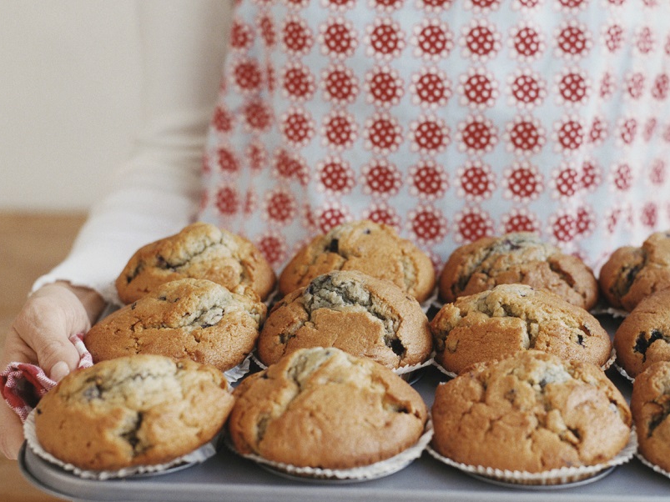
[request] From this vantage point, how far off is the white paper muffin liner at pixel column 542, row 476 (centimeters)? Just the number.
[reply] 57.6
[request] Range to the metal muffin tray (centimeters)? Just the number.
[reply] 56.9
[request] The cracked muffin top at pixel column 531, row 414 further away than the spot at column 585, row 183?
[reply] No
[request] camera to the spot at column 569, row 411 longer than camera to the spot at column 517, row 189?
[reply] No
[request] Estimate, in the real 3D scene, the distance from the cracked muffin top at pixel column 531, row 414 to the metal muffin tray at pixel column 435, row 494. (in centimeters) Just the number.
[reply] 5.7
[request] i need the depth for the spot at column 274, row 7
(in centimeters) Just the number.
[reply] 77.7
